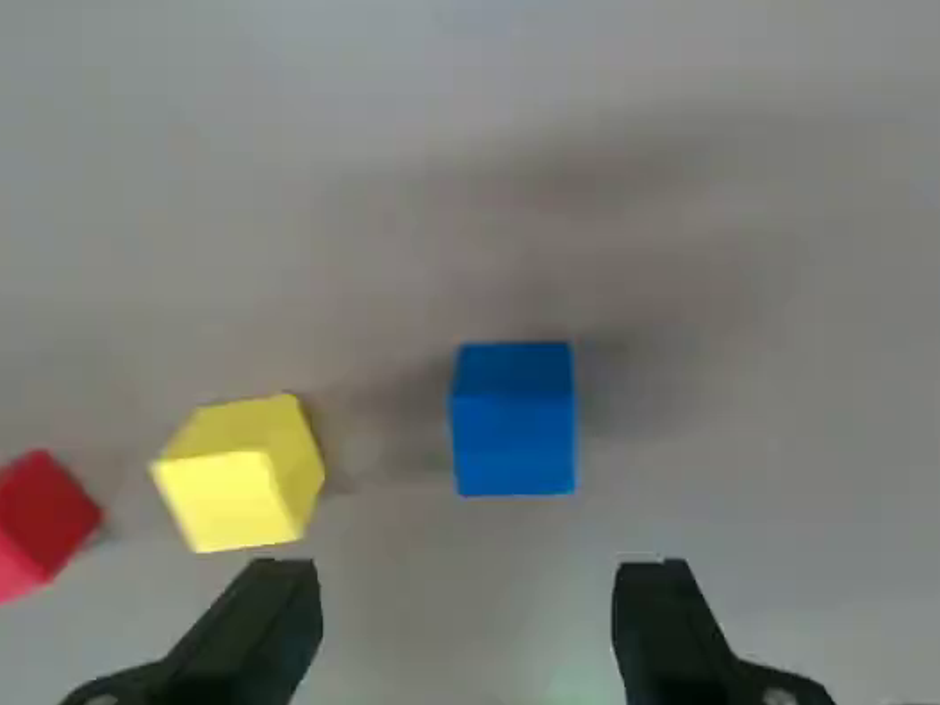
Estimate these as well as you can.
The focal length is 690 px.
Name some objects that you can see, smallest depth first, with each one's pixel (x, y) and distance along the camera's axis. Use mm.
blue cube: [512, 409]; 270 mm
yellow cube: [241, 473]; 285 mm

